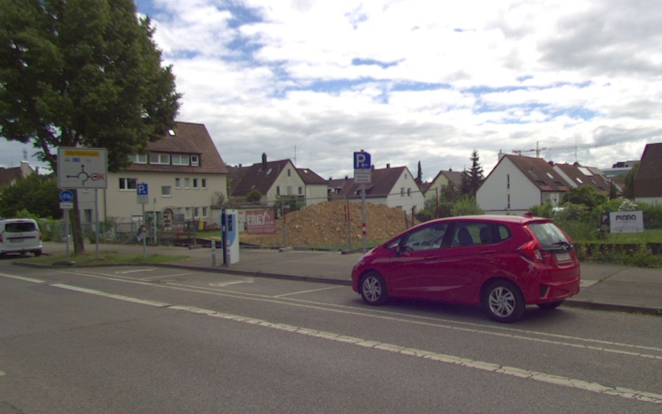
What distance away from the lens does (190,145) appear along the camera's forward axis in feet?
203

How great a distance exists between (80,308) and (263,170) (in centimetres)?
6406

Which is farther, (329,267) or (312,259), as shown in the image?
(312,259)

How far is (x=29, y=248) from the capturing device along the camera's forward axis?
2613 centimetres

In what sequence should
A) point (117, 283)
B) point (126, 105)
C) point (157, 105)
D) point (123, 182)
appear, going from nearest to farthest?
point (117, 283)
point (126, 105)
point (157, 105)
point (123, 182)

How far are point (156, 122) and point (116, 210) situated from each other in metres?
32.7

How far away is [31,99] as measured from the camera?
808 inches

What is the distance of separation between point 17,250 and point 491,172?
59.8 m

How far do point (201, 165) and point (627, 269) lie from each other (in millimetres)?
54722

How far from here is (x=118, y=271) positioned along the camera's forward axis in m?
17.0

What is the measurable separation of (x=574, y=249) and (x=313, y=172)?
224ft

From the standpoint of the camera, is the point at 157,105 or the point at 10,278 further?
the point at 157,105

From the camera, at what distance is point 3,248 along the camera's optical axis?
25.6 meters

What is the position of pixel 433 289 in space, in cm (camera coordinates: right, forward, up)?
(161, 800, -126)

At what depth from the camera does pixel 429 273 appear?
802cm

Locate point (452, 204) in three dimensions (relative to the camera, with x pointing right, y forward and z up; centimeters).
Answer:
(1784, 7439, 36)

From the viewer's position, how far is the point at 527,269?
683 centimetres

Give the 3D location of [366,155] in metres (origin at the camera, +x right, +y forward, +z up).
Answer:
(0.85, 12.32, 1.18)

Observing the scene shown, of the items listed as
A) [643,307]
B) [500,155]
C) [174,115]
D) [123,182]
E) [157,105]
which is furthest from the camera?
[500,155]

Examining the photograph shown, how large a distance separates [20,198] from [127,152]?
44217 millimetres

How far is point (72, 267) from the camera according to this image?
1934cm

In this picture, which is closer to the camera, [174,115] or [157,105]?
[157,105]

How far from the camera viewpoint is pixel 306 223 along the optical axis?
120ft
